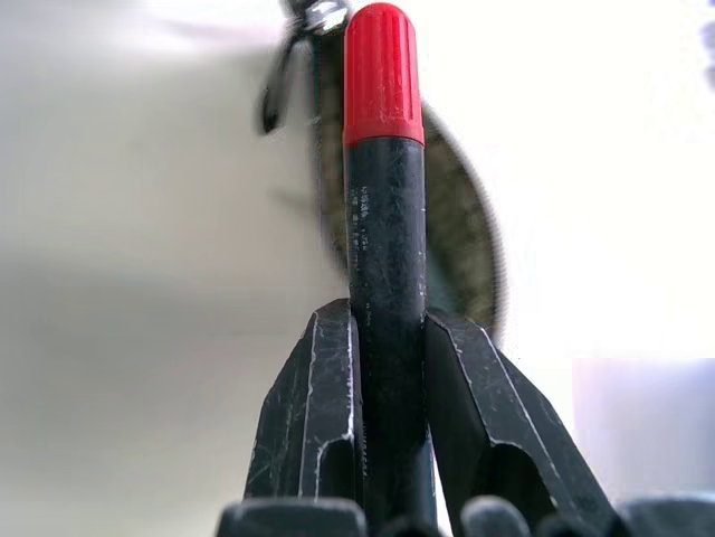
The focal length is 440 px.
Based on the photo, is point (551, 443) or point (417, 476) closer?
point (551, 443)

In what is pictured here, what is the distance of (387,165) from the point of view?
92 mm

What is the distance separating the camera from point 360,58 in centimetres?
9.8

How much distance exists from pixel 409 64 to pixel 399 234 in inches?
1.57

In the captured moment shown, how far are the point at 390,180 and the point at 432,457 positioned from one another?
0.184ft

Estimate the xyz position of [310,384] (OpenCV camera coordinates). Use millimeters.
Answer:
(-6, 17, 63)

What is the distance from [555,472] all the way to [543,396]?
12mm

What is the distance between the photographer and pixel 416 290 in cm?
9.0

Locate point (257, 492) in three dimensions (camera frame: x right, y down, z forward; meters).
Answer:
(-0.011, 0.027, 0.053)

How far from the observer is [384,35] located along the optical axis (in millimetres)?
97

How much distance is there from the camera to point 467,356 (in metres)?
0.07

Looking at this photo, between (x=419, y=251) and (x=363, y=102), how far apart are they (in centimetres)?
3.4

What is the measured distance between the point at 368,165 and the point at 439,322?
0.04 meters

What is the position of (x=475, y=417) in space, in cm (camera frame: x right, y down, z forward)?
(1.7, 2.1, 6.1)

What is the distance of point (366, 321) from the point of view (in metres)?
0.09

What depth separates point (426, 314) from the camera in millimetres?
92

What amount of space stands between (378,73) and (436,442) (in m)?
0.08

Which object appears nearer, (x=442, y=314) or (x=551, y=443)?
(x=551, y=443)

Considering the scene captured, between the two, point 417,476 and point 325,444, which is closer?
point 325,444

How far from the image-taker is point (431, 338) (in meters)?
0.09

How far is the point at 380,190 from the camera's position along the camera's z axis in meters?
0.09
